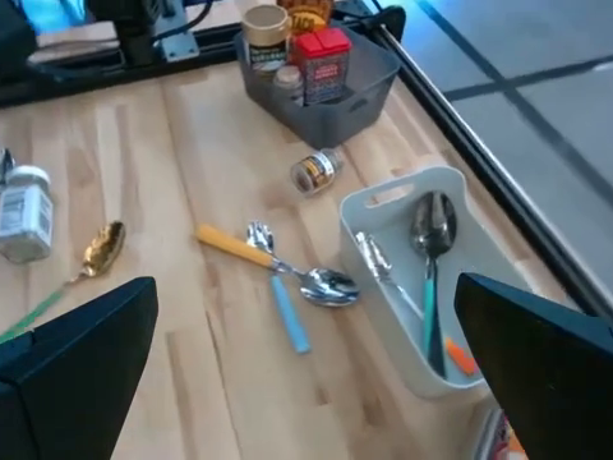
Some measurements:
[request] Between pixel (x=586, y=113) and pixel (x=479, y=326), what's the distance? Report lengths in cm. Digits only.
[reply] 220.2
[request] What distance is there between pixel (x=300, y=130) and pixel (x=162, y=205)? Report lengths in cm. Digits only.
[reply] 20.0
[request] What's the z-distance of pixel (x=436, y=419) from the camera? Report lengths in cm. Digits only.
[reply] 37.2
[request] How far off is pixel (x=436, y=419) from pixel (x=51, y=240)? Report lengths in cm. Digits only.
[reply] 44.1
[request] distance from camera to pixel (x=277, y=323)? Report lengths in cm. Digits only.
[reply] 41.4
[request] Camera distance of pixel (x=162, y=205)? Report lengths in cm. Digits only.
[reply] 48.9
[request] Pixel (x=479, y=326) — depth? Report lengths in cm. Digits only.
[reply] 10.1
